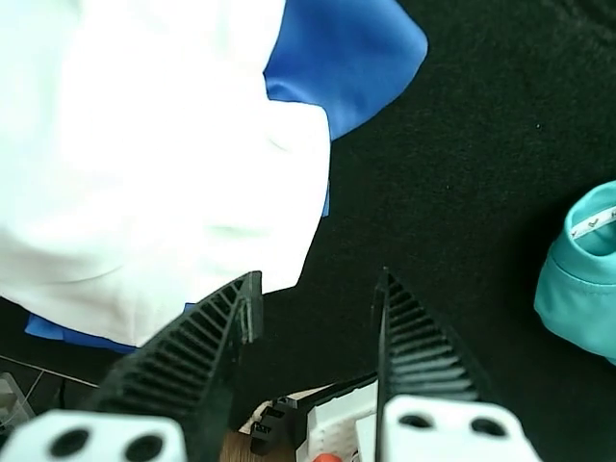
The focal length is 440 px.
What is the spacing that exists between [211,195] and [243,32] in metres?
0.063

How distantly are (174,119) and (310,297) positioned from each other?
0.129 m

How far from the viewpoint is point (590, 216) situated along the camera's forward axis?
221 mm

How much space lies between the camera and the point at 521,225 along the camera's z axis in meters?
0.230

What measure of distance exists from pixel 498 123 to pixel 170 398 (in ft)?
0.611

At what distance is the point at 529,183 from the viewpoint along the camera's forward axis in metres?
0.218

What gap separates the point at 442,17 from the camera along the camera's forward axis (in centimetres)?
18.4

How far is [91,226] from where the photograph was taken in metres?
0.168

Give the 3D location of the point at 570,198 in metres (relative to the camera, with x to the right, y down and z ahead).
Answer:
(0.140, -0.013, 0.224)

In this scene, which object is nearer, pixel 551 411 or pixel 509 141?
pixel 509 141

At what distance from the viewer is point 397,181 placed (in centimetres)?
21.8

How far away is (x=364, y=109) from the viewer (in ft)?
0.590

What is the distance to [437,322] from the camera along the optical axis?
10.4cm

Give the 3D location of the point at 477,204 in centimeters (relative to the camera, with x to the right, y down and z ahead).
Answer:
(9.2, -1.0, 22.2)

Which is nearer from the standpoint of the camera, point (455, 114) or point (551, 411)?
point (455, 114)

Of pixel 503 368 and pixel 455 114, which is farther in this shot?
pixel 503 368

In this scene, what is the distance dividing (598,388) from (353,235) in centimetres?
20.5
